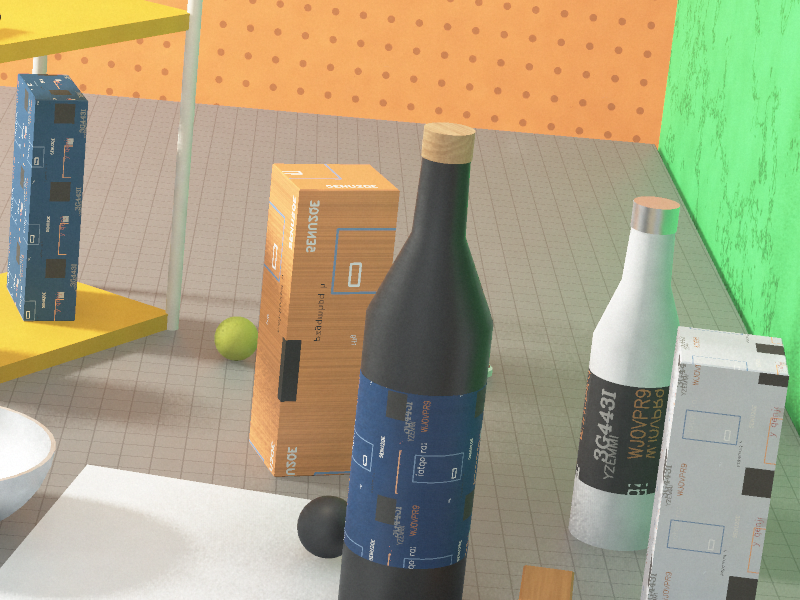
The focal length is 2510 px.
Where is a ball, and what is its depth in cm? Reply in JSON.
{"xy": [236, 338], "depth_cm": 192.5}
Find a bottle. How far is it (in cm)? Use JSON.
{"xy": [420, 397], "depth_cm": 146.3}
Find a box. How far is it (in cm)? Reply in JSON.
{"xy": [317, 311], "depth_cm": 169.3}
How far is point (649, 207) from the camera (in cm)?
160.5
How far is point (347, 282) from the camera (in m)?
1.693
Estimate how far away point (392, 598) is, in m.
1.503
